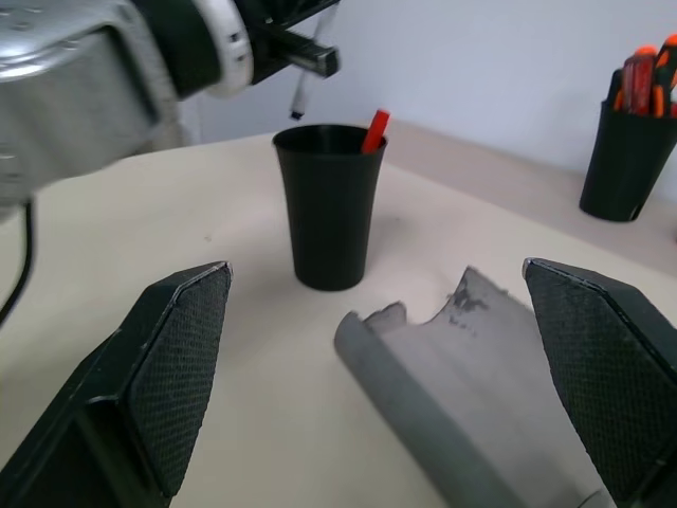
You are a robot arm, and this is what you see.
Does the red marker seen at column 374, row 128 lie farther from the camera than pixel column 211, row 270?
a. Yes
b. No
a
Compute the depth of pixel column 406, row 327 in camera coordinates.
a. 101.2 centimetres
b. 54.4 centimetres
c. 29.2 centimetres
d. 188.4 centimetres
c
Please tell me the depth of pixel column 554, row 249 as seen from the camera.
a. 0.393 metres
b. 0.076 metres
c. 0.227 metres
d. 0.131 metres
a
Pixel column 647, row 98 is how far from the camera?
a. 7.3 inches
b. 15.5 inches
b
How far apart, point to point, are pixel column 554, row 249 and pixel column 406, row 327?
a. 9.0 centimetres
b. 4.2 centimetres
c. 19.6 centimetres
c
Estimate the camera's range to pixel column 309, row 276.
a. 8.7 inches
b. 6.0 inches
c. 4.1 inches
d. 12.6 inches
d
